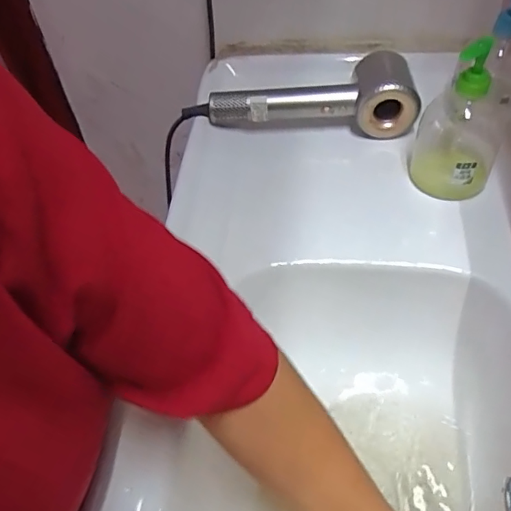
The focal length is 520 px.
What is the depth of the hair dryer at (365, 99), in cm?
66.2
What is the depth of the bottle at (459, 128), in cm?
53.8
